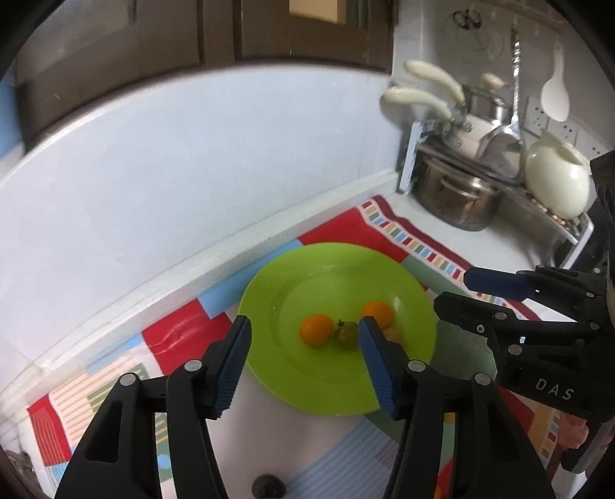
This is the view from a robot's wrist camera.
How far away does the green plate @ (x=334, y=387) sit from the point where this was shot? Report lengths in cm. Just the number. 19.7
How far away does the pale wall @ (x=191, y=172) sit from the point where this was shot? Report lengths in cm. Just the number. 19.7
How far away does point (x=247, y=440) sit from the point where this was shot? Report lengths in cm. Just the number. 16.6
How far away does point (x=303, y=86) sit from the point where this was shot? Report lengths in cm. Just the number. 21.5
